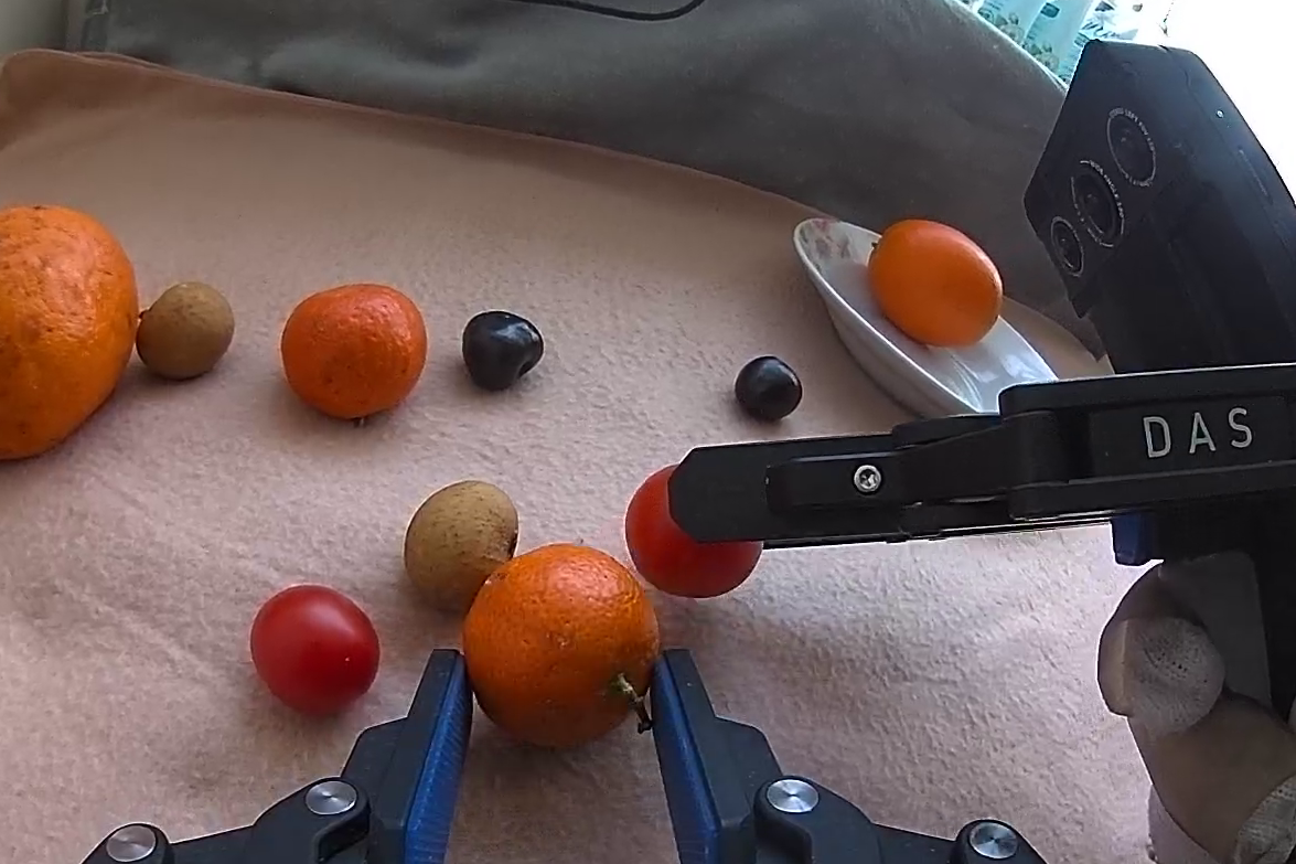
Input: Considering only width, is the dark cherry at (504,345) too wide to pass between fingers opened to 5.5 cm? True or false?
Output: false
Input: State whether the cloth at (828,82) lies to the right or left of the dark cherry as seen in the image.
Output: right
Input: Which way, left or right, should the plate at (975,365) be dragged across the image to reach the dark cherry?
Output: left
